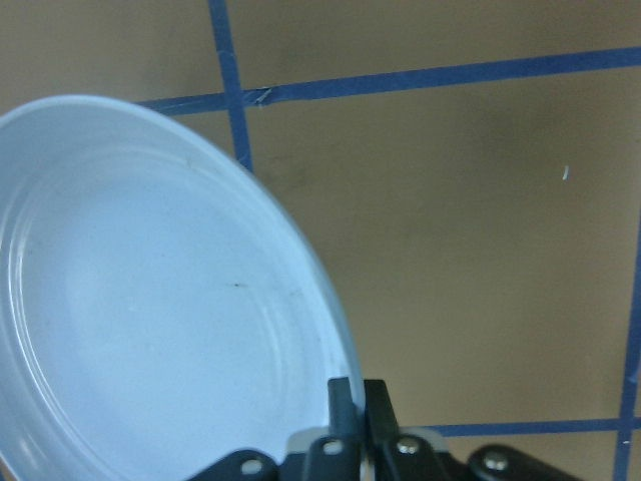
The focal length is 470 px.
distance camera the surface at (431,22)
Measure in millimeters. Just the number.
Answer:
252
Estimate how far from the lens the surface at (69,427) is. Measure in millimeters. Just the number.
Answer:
206
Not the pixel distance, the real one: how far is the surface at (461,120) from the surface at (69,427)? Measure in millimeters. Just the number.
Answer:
251
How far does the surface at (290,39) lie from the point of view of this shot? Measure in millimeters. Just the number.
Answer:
261
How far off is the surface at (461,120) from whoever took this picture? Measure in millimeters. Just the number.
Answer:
265
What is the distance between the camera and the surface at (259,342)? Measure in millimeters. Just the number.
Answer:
172
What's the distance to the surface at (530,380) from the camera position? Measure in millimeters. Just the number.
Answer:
312
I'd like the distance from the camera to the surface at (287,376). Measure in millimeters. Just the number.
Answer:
169
